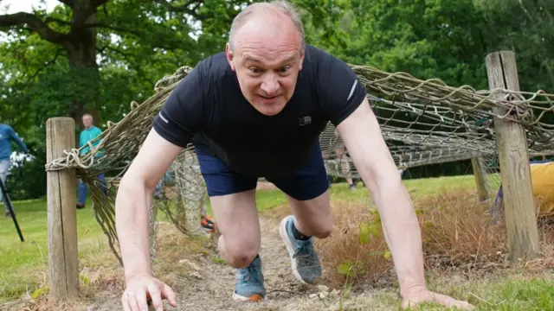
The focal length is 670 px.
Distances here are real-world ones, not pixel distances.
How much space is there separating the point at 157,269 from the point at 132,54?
14091 mm

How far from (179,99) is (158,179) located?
1.06ft

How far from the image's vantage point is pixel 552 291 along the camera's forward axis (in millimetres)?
2512

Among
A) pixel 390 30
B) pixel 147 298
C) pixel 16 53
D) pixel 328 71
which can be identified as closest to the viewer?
pixel 147 298

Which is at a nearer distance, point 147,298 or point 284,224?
point 147,298

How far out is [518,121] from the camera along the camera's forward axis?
149 inches

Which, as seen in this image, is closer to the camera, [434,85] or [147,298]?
[147,298]

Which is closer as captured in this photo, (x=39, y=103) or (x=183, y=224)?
(x=183, y=224)

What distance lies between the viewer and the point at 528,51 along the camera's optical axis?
64.2ft

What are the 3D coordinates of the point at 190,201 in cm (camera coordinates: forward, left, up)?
(646, 83, -45)

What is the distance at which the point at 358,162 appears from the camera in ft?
8.14

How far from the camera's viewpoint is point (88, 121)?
10203mm

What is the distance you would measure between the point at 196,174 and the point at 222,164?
2980 millimetres

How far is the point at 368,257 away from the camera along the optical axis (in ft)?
13.3

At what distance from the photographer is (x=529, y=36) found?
19406 mm

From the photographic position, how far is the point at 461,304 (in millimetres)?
2209

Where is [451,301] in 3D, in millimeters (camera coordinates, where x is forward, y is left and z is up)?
(2207, -575, -483)

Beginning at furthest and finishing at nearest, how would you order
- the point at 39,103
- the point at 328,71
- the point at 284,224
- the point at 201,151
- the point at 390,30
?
1. the point at 390,30
2. the point at 39,103
3. the point at 284,224
4. the point at 201,151
5. the point at 328,71

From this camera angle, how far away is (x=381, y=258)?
4039 mm

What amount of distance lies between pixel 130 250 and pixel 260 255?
152 inches

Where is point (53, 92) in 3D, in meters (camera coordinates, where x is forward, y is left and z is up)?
(15.88, 5.30, 1.49)

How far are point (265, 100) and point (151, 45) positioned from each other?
14.6m

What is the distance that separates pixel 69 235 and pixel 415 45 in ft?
68.1
